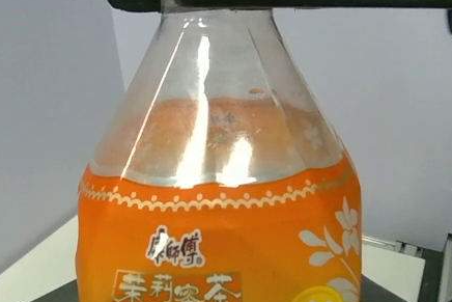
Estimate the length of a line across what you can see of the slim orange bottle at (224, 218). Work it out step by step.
Real span: about 5.8 cm
Opposite edges: (79, 218), (360, 218)
Span in the image = 360 - 79 = 281 px
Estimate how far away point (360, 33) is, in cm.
75.3
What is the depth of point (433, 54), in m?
0.721
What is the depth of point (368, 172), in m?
0.878
